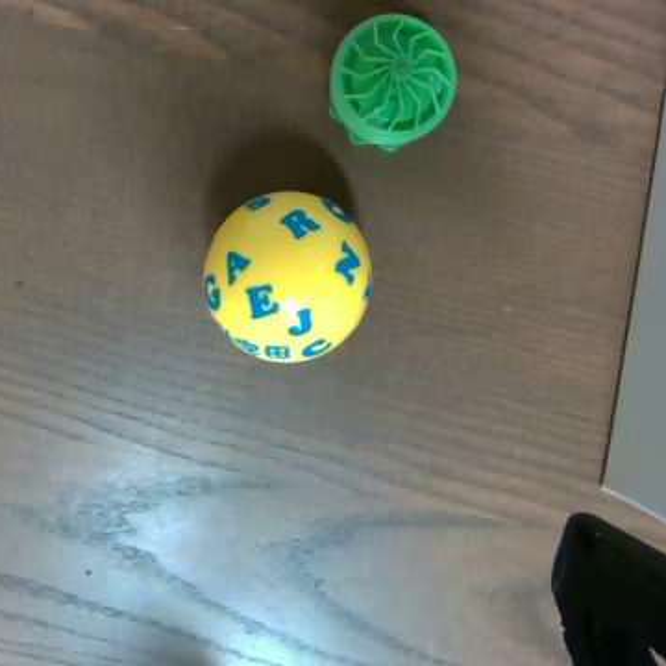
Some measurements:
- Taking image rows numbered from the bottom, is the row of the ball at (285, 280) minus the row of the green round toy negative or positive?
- negative
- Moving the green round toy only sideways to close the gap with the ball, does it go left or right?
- left
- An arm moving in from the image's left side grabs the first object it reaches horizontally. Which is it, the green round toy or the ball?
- the ball
